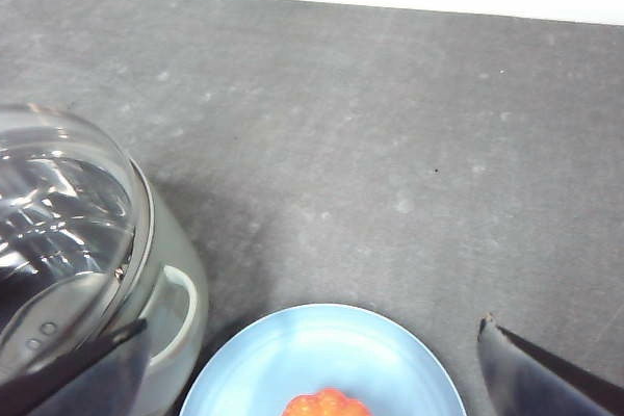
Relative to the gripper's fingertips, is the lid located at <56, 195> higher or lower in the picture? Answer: In the picture, the lid located at <56, 195> appears higher than the gripper's fingertips.
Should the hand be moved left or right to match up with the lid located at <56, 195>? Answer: Pretty sure it's left.
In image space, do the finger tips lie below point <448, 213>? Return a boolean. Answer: True.
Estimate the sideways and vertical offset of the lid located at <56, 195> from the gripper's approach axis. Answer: Aligning the claw with the lid located at <56, 195> in the gripper's own frame takes 205 millimetres to the left and 29 millimetres down.
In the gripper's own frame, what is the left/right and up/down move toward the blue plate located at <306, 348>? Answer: It's 7 millimetres to the left and 142 millimetres down.
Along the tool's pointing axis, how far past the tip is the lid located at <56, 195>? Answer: Approximately 246 millimetres.
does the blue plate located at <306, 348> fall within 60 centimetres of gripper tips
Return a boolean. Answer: True
